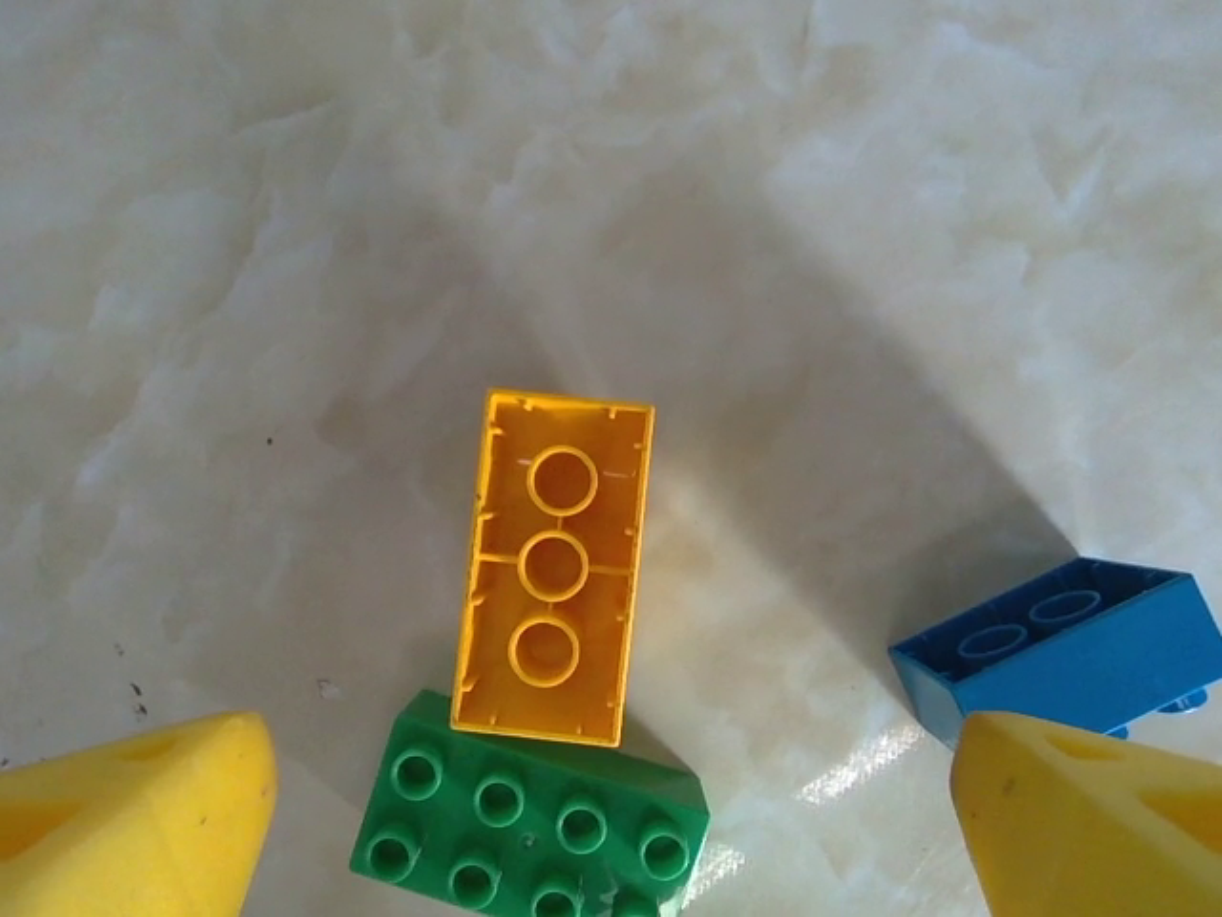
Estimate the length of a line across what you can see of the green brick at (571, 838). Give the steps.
Real span ≈ 6.1 cm
Edge pixels: (377, 777), (688, 875)
Span in pixels = √((688 - 377)² + (875 - 777)²) = 326 px
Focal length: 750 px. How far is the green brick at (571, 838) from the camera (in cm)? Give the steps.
Depth = focal length · real span / span in pixels = 750 · 6.1 / 326 = 14.0 cm
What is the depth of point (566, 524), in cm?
14.5
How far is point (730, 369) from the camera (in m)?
0.164
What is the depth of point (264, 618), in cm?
16.3
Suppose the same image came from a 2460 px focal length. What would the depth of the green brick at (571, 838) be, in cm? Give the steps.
Depth = focal length · real span / span in pixels = 2460 · 6.1 / 326 = 46.0 cm
